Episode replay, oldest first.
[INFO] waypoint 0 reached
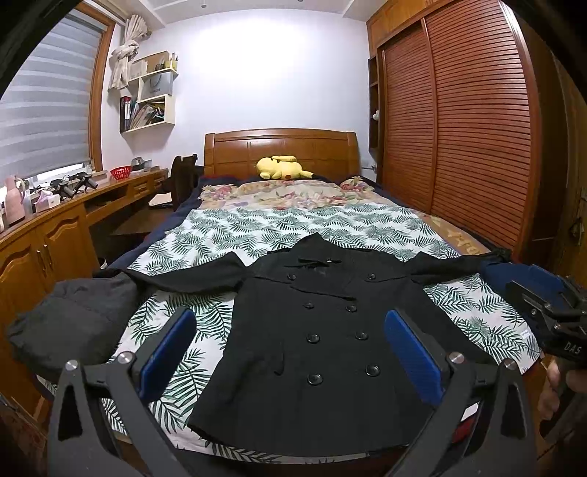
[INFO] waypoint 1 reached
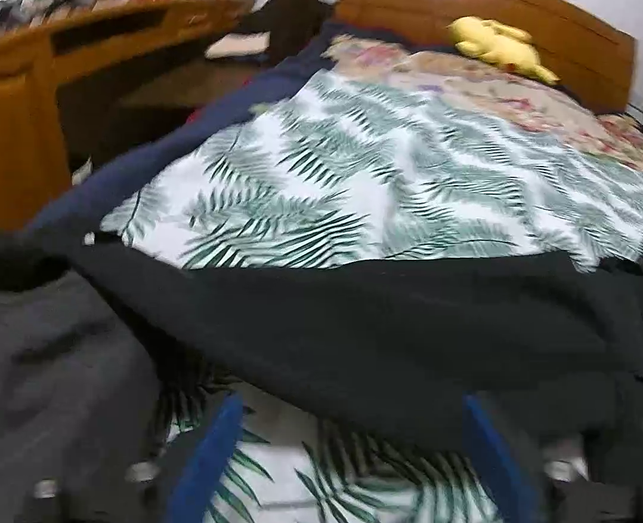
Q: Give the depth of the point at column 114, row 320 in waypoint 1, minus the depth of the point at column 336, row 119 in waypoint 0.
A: -181.3 centimetres.
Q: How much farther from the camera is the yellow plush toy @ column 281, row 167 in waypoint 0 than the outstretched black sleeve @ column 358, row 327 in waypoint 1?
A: 161.5 centimetres.
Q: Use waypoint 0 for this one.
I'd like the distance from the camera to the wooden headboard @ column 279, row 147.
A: Approximately 192.1 centimetres.
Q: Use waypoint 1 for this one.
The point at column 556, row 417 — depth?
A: Approximately 14.9 centimetres.
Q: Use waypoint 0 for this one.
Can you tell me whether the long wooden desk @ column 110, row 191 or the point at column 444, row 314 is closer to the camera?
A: The point at column 444, row 314.
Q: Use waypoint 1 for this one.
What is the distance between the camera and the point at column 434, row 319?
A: Approximately 18.6 centimetres.
